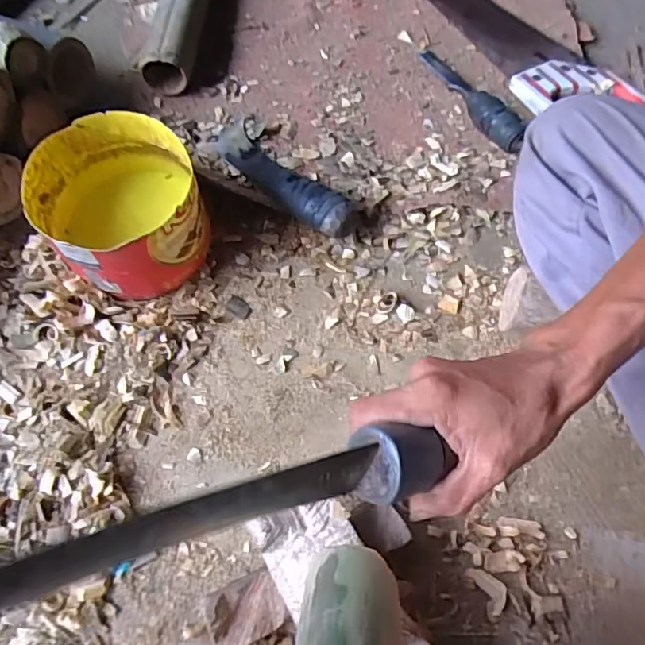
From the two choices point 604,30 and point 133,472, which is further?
point 604,30

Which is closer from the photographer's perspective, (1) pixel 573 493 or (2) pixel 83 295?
(1) pixel 573 493

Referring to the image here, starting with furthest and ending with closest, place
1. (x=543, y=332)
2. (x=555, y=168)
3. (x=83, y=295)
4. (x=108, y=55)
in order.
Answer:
(x=108, y=55) → (x=83, y=295) → (x=555, y=168) → (x=543, y=332)

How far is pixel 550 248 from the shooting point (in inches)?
16.80

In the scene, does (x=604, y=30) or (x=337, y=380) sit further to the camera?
(x=604, y=30)

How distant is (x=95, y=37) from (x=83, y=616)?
26.24 inches

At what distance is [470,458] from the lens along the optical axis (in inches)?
11.31

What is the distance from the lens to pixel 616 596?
1.428 feet

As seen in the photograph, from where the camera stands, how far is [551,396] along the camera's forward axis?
11.46 inches

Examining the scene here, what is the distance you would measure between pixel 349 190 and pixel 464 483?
0.382 metres

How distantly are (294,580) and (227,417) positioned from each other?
0.533ft

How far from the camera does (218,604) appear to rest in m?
0.396

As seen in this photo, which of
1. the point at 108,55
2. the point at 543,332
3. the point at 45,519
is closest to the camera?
the point at 543,332

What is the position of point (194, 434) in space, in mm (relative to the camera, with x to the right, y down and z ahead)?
(-115, 100, 488)

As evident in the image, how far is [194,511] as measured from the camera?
0.222 metres

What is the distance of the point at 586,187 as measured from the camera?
15.18 inches

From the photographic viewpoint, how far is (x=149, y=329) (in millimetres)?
513

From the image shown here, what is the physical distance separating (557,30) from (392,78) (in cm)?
22.6

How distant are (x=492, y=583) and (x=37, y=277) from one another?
0.489 metres

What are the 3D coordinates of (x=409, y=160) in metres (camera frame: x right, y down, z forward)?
(0.098, -0.183, 0.614)

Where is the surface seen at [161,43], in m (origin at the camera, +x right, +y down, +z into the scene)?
(-0.182, -0.315, 0.617)

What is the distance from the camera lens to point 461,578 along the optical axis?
43.8 cm

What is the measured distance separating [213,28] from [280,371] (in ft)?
1.545
